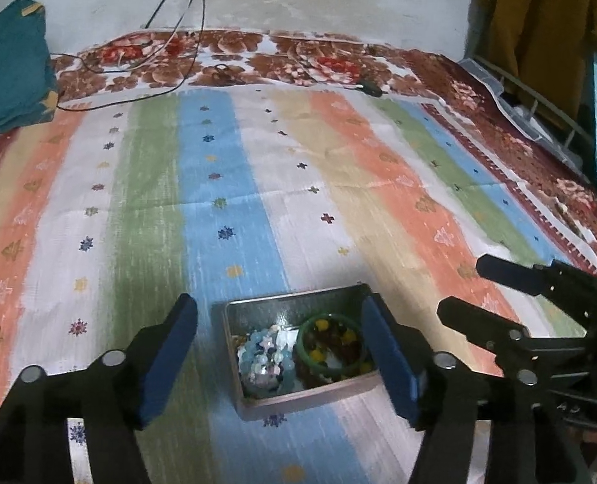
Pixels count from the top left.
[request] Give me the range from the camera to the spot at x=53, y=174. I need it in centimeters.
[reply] 38.3cm.
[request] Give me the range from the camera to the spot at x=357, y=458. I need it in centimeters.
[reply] 22.2cm.
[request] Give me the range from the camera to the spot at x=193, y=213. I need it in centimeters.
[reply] 39.4cm.
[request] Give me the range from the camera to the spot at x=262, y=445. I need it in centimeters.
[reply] 22.4cm.
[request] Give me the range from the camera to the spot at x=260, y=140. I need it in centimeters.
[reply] 53.2cm.
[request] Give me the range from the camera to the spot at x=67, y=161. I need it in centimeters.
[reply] 40.8cm.
